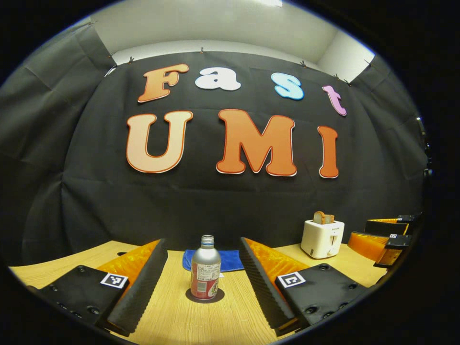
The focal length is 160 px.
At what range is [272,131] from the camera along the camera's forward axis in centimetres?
62.9

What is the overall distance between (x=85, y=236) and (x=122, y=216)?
0.311m

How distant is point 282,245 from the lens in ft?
2.018

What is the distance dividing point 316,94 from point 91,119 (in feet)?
4.226

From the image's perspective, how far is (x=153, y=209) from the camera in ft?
1.787

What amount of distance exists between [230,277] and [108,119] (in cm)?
91.7

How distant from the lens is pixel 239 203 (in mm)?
606

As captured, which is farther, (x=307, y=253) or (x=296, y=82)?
(x=296, y=82)

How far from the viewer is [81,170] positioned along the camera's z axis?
483 mm

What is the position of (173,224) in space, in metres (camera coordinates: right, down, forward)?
(-0.221, 0.239, 0.557)

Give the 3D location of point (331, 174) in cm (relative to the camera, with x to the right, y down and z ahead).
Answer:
(49.7, 1.1, 62.7)

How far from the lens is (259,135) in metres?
0.616

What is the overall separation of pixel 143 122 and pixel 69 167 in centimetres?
51.3

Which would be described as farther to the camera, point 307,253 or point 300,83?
point 300,83

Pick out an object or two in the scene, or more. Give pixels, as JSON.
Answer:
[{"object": "dark round coaster", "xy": [206, 302]}]

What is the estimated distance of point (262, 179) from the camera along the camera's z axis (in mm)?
617

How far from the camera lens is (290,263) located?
84mm
